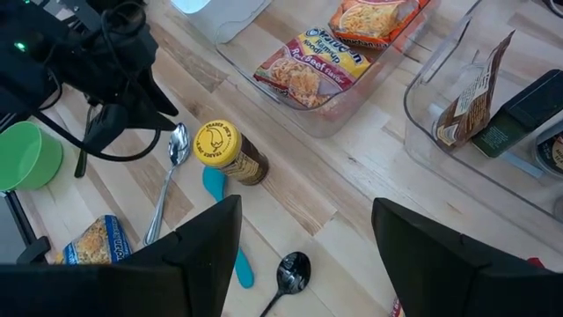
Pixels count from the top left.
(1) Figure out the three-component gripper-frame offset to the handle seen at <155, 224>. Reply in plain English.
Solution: 19.1 centimetres left, 17.1 centimetres down and 25.1 centimetres forward, gripper frame.
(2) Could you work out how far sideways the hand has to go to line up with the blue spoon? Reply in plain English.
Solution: Probably 10.8 centimetres left.
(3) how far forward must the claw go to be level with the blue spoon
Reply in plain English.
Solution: Close to 25.5 centimetres.
